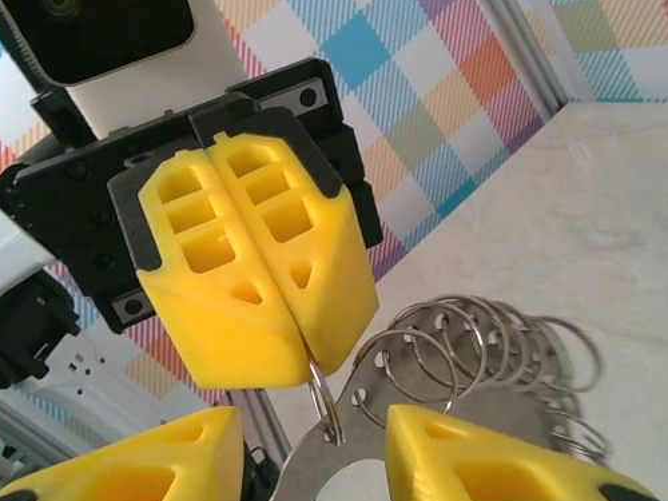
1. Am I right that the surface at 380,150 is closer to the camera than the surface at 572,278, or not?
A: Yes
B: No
B
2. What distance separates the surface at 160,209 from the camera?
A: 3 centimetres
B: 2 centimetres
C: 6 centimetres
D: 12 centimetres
D
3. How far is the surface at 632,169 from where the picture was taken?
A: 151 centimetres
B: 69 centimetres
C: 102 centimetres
B
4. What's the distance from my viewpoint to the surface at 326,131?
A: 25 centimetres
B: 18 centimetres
B
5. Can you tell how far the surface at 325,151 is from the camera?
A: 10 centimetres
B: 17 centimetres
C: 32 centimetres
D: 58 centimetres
B
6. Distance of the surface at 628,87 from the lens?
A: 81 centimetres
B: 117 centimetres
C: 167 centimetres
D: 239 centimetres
A
